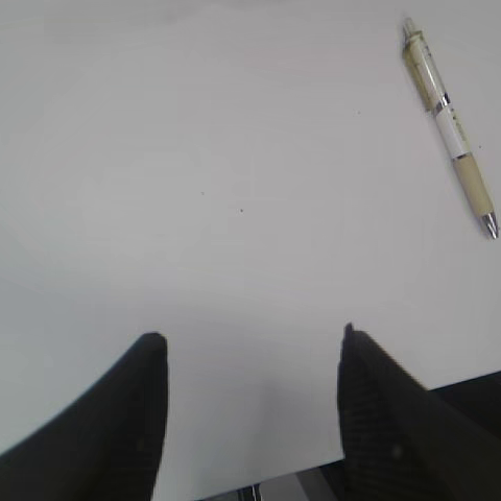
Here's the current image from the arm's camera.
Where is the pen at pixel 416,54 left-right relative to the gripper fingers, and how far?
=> With respect to the gripper tips, the lateral displacement of the pen at pixel 416,54 is 0.104m to the right.
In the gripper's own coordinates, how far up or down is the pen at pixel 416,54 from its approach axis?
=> The TCP, moving up or down in the tool frame to center on the pen at pixel 416,54, needs to go 0.061m up.
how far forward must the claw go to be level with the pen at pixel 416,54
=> Looking down the gripper's axis, the fingertips are behind the pen at pixel 416,54 by 0.242m.
